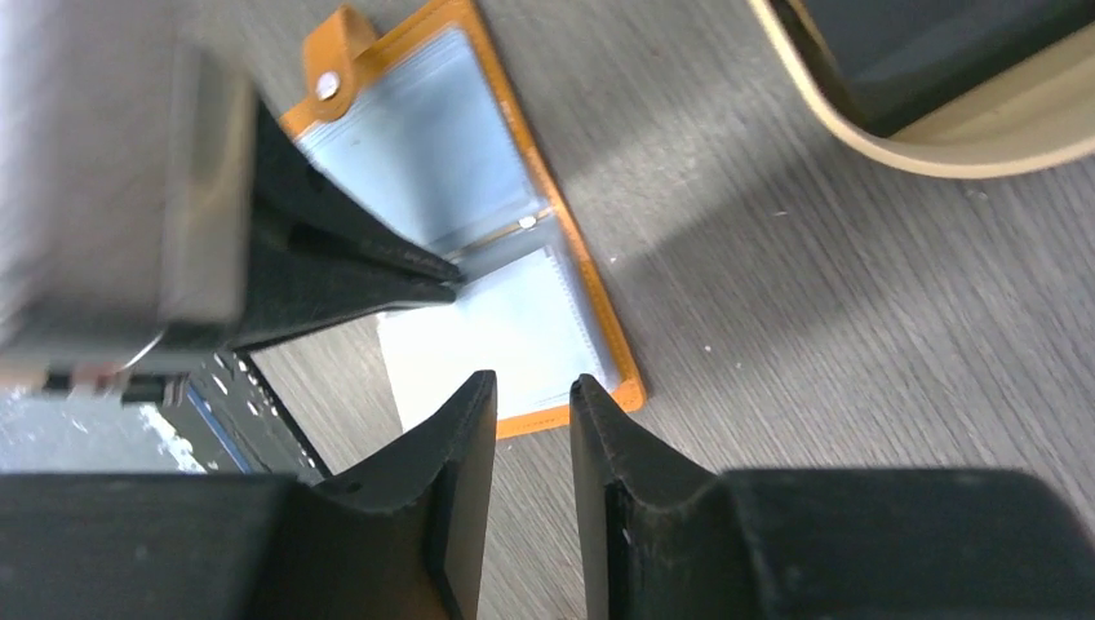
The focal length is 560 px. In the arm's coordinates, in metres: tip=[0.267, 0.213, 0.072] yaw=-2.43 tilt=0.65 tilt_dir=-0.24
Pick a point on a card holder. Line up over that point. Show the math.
Card holder: at (416, 138)
Where the gripper would land: (595, 317)
Gap right in the image ≈ -0.070 m
Gap up in the image ≈ 0.059 m
Image right, in the arm's axes = (cos(yaw), sin(yaw)) = (cos(-2.43), sin(-2.43)) = (-0.757, -0.653)
Image up, in the arm's axes = (-sin(yaw), cos(yaw)) = (0.653, -0.757)
Move = gap right · image right + gap up · image up = -0.070 · (-0.757, -0.653) + 0.059 · (0.653, -0.757) = (0.092, 0.001) m
New position = tip + move = (0.267, 0.213) + (0.092, 0.001) = (0.359, 0.214) m
Distance to move = √(0.092² + 0.001²) = 0.092 m
Lined up before the move (within 0.02 m)? 0.092 ≥ 0.02, so no
